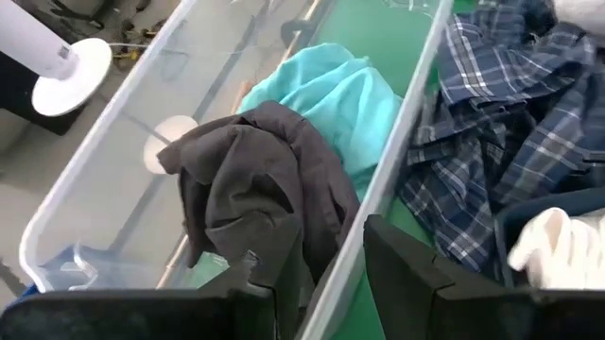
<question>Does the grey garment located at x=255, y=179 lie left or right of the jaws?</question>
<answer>Left.</answer>
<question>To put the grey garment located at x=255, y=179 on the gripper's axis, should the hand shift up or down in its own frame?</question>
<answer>Down.</answer>
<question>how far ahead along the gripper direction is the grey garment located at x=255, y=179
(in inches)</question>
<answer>Around 7.4 inches.</answer>
